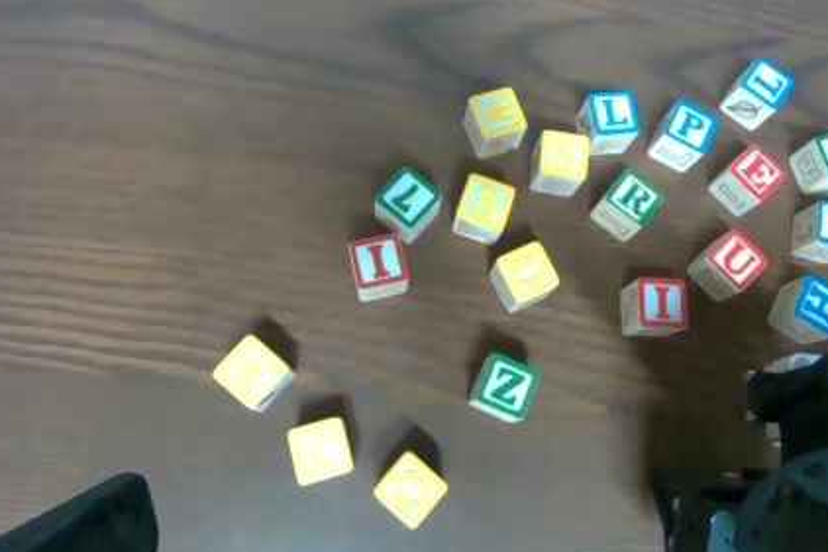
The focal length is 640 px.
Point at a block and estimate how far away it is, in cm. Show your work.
Pixel: (413, 490)
Opposite edges: (391, 512), (430, 468)
Size in the image = sqrt((430 - 391)^2 + (512 - 468)^2) = 59 px
Real size ≈ 3.1 cm
Distance = focal length * real size / size in the image = 640 * 3.1 / 59 = 33.6 cm
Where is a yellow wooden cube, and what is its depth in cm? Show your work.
Pixel: (256, 374)
Opposite edges: (231, 352), (275, 396)
Size in the image = sqrt((275 - 231)^2 + (396 - 352)^2) = 62 px
Real size ≈ 3.5 cm
Distance = focal length * real size / size in the image = 640 * 3.5 / 62 = 36.1 cm
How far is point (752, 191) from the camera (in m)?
0.408
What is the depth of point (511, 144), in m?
0.415
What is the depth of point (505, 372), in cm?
36.3
